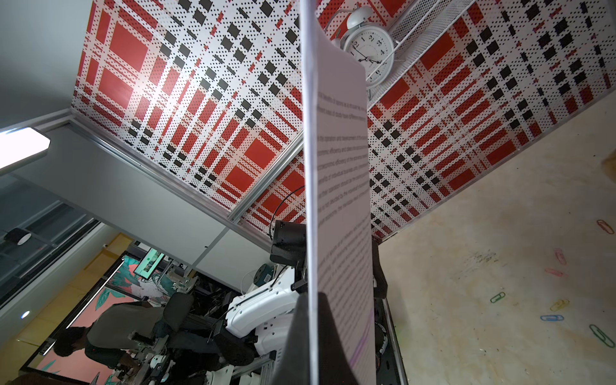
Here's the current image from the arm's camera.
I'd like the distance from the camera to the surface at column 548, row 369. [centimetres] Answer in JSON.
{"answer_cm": 33.0}
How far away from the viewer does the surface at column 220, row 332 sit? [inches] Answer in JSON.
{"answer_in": 16.8}
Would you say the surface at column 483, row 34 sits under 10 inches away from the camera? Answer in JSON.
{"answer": false}
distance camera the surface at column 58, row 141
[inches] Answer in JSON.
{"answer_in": 25.4}
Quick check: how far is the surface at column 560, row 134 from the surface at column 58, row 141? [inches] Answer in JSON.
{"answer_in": 52.7}
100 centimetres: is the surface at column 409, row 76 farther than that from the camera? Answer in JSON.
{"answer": false}
